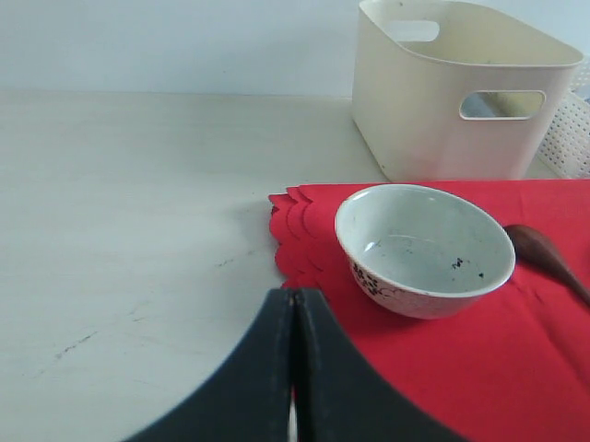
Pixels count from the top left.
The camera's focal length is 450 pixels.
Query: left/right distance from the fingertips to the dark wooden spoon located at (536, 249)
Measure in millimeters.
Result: 189 mm to the right
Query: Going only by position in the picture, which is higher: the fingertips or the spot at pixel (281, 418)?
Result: the fingertips
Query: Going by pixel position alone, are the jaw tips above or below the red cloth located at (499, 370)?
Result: above
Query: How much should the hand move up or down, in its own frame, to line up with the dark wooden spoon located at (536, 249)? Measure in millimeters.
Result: 91 mm down
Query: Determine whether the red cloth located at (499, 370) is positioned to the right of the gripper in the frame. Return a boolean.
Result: true
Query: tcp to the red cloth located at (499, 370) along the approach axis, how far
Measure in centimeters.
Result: 13.0 cm
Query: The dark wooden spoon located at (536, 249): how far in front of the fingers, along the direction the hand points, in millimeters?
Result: 224 mm
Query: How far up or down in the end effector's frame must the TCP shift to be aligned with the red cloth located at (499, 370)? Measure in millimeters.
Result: 129 mm down
